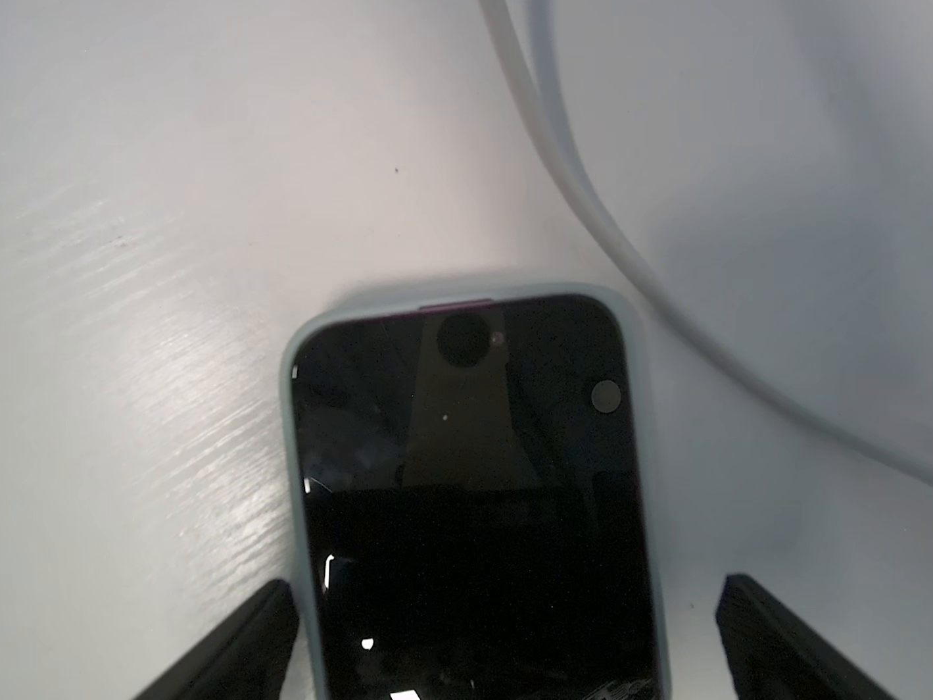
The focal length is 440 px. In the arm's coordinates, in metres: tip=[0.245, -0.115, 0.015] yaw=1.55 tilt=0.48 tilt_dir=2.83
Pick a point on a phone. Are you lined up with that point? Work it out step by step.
Phone: at (475, 583)
Going straight down, the gripper lands at: (508, 582)
Offset right in the picture ≈ -0.007 m
Offset up in the picture ≈ 0.003 m
Picture right, in the arm's axes = (cos(yaw), sin(yaw)) = (cos(1.55), sin(1.55)) = (0.021, 1.000)
Picture up, in the arm's axes = (-sin(yaw), cos(yaw)) = (-1.000, 0.021)
Move = offset right × picture right + offset up × picture up = -0.007 × (0.021, 1.000) + 0.003 × (-1.000, 0.021) = (-0.003, -0.007) m
New position = tip + move = (0.245, -0.115) + (-0.003, -0.007) = (0.242, -0.122) m
Distance to move = √((-0.003)² + (-0.007)²) = 0.008 m
Lined up (within 0.02 m)? 0.008 < 0.02, so yes
